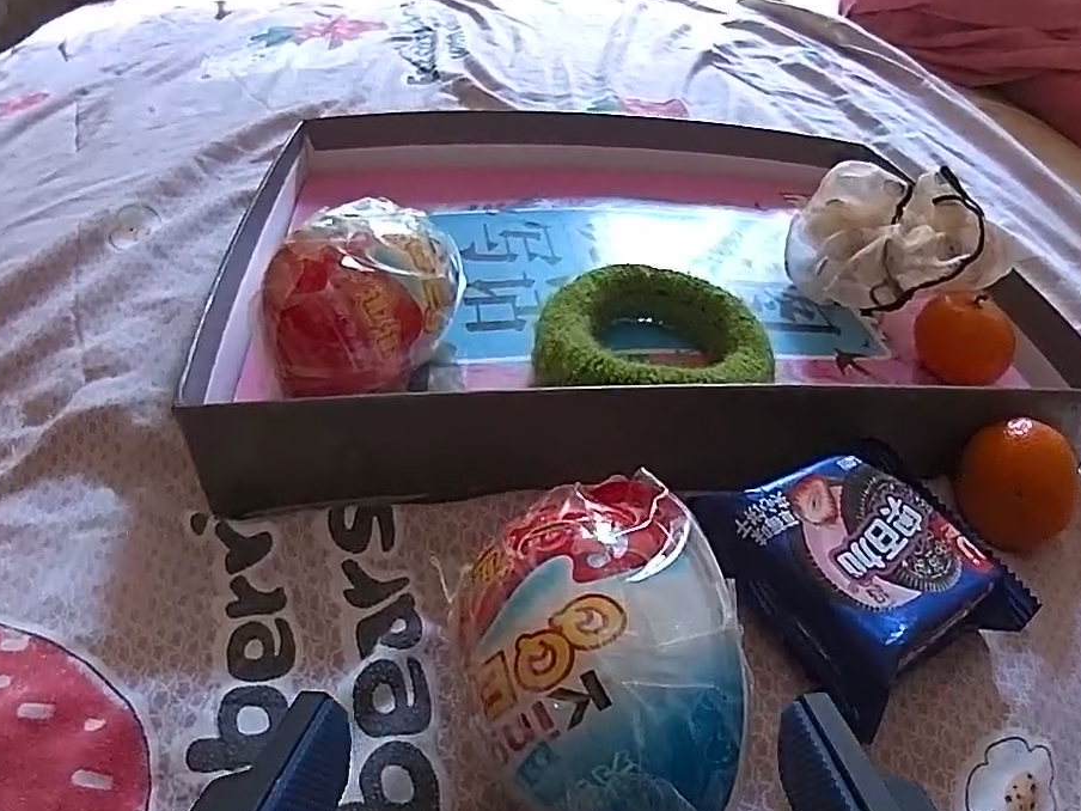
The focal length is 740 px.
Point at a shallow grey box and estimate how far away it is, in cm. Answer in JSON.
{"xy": [560, 438], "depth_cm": 17.9}
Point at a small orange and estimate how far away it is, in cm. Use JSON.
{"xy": [966, 336], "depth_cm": 22.6}
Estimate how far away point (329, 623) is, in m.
0.157
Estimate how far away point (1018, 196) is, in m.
0.431
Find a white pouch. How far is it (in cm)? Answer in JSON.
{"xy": [895, 235], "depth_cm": 22.4}
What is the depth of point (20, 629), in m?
0.143
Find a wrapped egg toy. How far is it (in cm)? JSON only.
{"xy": [608, 683], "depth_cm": 10.2}
